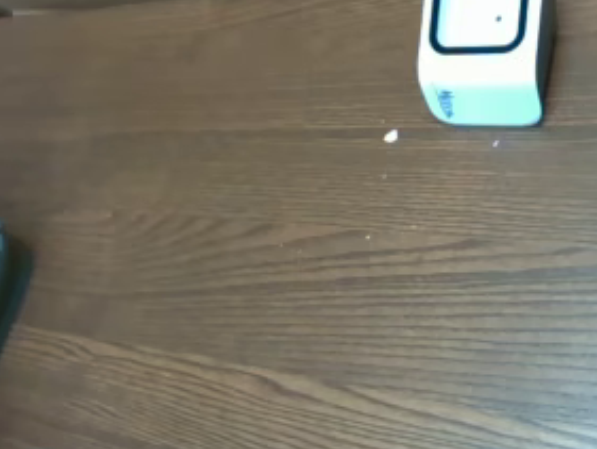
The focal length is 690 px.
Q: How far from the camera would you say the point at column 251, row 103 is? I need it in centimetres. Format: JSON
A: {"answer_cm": 66.6}
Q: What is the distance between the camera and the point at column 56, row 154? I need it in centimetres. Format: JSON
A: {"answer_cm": 77.9}
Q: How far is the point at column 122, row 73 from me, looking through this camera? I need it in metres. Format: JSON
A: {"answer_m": 0.783}
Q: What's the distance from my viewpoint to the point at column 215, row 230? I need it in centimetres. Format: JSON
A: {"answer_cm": 62.2}
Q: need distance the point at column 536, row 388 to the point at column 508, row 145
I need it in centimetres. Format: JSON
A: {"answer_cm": 18.6}
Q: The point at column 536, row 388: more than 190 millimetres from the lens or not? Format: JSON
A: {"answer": true}
